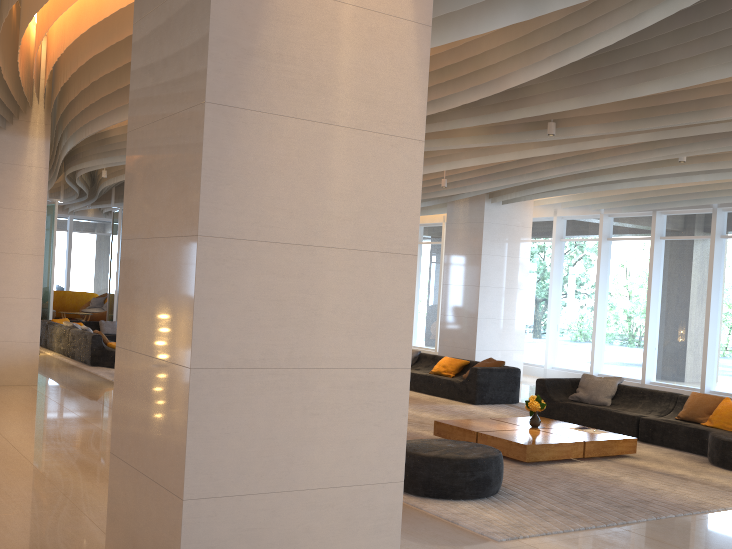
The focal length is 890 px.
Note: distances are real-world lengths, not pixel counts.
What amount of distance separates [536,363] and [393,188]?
15.4 m

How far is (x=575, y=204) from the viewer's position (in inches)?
720

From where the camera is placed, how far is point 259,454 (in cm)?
441

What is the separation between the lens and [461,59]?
26.0 feet

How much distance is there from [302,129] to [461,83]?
13.7 feet

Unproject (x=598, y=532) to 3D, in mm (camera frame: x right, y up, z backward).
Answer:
(1699, -1887, -6318)

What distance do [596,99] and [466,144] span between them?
2.79m

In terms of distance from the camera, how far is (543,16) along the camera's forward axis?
6.75 m

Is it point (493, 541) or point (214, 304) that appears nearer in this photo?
point (214, 304)

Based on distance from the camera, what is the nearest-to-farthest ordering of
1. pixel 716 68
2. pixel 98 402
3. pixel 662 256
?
pixel 716 68 → pixel 98 402 → pixel 662 256

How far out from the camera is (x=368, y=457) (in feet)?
15.5

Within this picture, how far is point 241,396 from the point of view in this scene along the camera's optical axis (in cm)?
436

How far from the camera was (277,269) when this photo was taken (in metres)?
4.44

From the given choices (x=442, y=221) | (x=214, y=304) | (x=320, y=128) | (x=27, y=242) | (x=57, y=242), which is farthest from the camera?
(x=57, y=242)

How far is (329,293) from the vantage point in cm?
459

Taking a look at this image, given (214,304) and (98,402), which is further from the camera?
(98,402)

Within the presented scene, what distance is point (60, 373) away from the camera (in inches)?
583

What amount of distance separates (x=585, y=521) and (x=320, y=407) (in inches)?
118

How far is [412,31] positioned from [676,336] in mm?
12924

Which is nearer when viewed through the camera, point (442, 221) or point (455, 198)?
point (455, 198)

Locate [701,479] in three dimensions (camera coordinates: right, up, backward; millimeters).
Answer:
(3283, -2006, -8412)

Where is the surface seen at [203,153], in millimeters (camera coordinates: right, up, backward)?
(-757, 564, -4244)

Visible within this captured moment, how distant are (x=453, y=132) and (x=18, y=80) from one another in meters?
5.75
